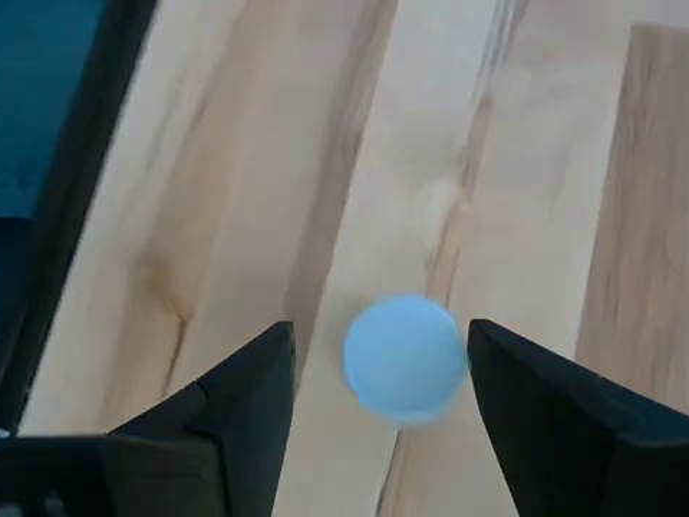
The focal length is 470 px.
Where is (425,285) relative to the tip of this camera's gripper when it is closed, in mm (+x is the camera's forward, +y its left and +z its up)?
(54, -18, 9)

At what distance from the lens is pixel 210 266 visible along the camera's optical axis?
0.558ft

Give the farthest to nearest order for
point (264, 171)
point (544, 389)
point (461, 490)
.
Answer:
point (264, 171) > point (461, 490) > point (544, 389)

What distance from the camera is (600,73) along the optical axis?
17.0cm

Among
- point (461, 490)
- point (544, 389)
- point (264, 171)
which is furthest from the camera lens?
point (264, 171)

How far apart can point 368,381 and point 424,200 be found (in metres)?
0.083

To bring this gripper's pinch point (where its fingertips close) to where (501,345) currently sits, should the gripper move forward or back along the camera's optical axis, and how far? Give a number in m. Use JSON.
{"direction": "back", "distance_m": 0.020}

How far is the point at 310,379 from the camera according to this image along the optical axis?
161mm

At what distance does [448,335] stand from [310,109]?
0.352 ft

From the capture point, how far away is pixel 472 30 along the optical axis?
17.6cm

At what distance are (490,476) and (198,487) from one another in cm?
12.8

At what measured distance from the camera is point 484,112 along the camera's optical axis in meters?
0.171

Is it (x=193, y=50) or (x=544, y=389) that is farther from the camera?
(x=193, y=50)

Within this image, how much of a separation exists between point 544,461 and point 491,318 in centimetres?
8.9

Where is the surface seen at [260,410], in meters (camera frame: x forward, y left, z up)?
(0.075, 0.014, -0.025)

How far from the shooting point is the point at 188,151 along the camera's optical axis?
17.7 centimetres

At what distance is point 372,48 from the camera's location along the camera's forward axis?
7.01 inches

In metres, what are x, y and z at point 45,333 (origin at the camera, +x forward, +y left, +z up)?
(0.172, 0.111, -0.028)

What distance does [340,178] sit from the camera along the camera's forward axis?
171mm

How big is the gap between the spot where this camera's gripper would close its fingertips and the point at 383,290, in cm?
5.6

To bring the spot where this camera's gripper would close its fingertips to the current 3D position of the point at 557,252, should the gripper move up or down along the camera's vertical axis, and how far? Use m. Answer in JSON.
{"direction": "up", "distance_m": 0.021}

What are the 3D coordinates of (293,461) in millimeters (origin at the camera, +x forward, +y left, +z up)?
(158, 17, -69)

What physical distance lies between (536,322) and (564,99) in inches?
3.23

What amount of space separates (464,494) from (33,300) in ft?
0.558

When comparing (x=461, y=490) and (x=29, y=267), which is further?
(x=29, y=267)

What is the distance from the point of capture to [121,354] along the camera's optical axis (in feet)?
0.550
